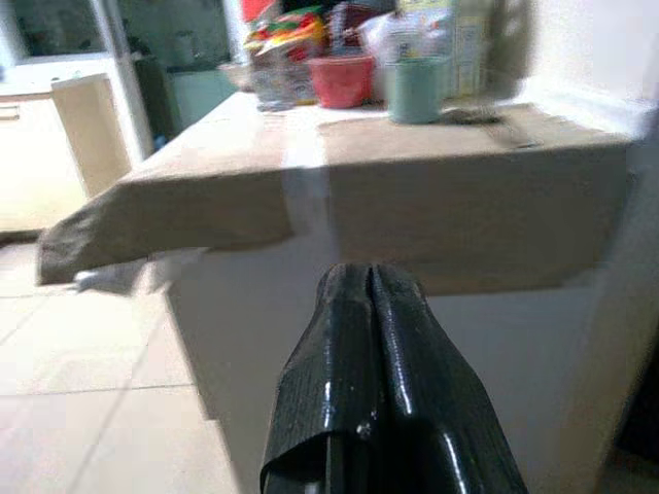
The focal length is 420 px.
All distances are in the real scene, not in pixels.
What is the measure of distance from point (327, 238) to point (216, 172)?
13.8 cm

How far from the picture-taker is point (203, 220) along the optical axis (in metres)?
0.444

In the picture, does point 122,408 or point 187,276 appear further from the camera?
point 122,408

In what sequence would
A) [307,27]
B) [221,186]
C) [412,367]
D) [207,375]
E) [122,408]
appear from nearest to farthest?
1. [412,367]
2. [221,186]
3. [207,375]
4. [307,27]
5. [122,408]

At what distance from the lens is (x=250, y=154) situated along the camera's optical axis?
0.475 meters

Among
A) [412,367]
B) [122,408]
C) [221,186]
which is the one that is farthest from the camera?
[122,408]

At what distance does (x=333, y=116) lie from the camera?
25.39 inches

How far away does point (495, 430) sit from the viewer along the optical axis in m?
0.061

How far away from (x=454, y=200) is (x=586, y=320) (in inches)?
10.94

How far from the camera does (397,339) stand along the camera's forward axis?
0.067 m

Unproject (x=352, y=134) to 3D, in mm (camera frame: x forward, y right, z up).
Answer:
(528, 27, 144)

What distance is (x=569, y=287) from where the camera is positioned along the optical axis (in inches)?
20.71

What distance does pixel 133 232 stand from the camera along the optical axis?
17.40 inches

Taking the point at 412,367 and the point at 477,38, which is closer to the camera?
the point at 412,367

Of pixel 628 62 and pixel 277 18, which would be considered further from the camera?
pixel 277 18

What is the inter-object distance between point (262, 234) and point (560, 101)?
1.402 ft

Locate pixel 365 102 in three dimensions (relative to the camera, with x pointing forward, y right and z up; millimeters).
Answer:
(712, 57, 249)

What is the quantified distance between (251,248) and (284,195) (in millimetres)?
75

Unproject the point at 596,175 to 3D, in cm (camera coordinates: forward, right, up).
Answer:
(43.8, 28.0, 7.7)

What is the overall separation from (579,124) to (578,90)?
54 mm

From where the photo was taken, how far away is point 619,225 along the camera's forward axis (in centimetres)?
47.3

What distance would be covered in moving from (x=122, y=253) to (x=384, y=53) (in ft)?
1.584

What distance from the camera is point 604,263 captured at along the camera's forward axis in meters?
0.502
